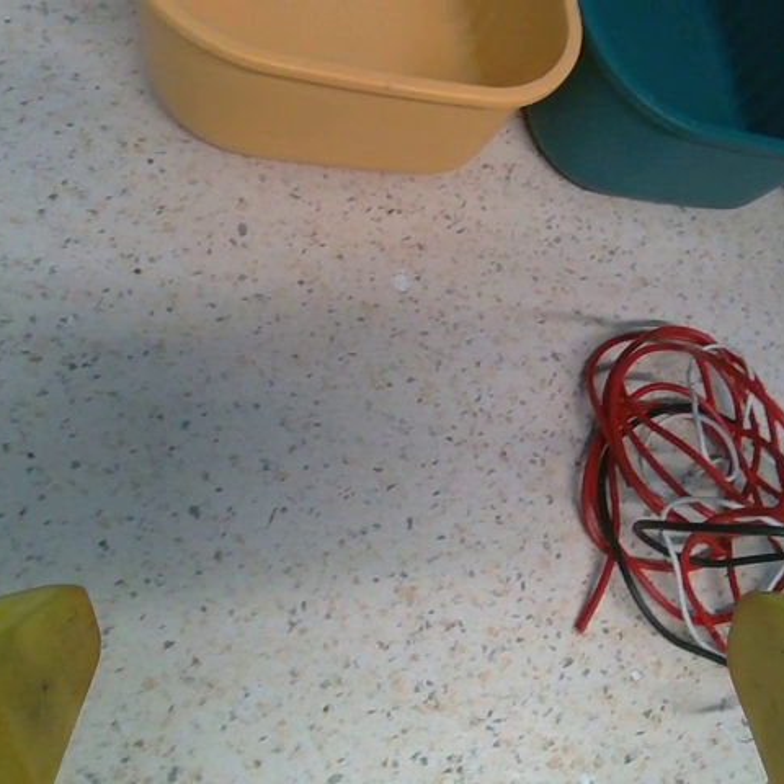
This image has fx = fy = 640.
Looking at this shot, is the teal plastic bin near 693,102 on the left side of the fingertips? No
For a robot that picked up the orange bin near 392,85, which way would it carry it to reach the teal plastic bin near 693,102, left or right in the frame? right
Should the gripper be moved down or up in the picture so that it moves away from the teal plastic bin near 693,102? down
